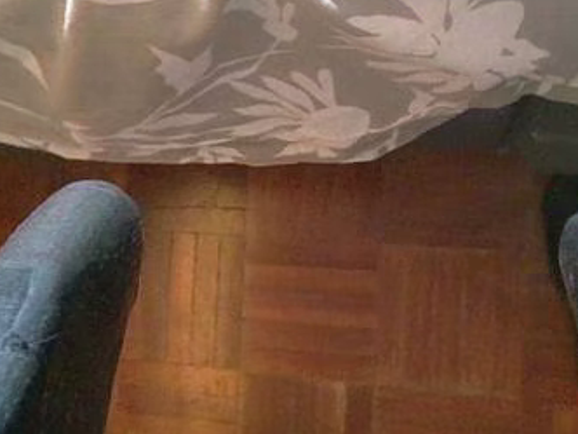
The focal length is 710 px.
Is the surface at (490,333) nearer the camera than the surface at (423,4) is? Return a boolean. False
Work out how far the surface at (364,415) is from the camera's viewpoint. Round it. 68 cm.
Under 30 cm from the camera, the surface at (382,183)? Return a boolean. False
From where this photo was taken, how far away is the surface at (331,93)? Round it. 32 cm.
